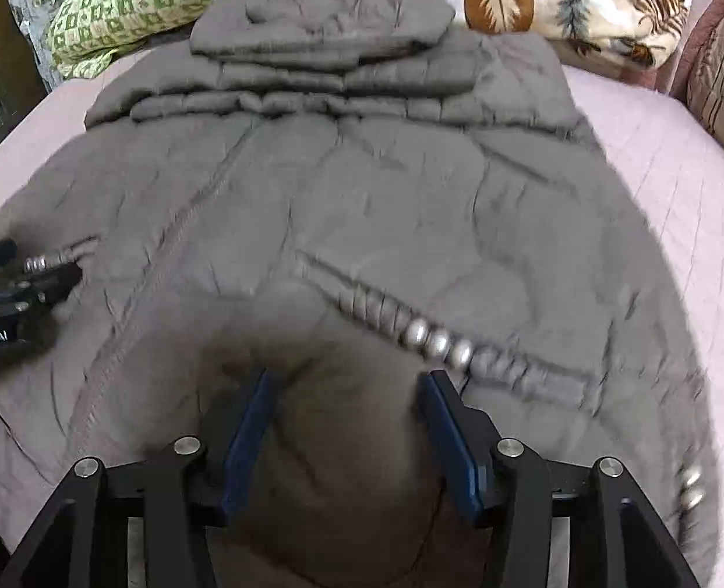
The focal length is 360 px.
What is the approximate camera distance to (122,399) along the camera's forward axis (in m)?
0.112

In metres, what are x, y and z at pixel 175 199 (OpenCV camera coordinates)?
(-0.106, -0.053, 0.180)

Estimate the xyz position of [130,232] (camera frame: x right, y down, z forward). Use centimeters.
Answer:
(-12.6, -3.3, 16.4)

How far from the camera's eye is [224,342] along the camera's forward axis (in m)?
0.128

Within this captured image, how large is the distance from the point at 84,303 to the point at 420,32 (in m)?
0.279

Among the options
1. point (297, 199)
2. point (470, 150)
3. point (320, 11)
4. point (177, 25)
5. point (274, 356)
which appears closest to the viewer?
point (274, 356)

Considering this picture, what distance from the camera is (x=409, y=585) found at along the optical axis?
0.081 metres

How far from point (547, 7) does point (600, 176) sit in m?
0.389

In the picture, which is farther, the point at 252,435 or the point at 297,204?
the point at 297,204

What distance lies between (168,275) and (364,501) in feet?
0.412

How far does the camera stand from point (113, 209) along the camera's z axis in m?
0.177

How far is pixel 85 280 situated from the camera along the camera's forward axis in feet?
0.481

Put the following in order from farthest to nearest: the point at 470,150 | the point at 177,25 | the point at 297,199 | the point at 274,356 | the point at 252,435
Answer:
the point at 177,25, the point at 470,150, the point at 297,199, the point at 274,356, the point at 252,435

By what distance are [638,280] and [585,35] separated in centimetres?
47.4

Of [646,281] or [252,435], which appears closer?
[252,435]

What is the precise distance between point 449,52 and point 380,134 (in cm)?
9.6

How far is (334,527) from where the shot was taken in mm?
92

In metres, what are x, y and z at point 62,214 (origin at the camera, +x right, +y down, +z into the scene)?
(-0.209, -0.054, 0.180)

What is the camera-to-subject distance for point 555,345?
0.122 meters

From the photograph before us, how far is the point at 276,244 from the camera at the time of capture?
156 millimetres

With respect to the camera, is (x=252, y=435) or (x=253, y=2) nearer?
(x=252, y=435)

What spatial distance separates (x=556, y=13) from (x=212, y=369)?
590 millimetres

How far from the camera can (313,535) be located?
90mm
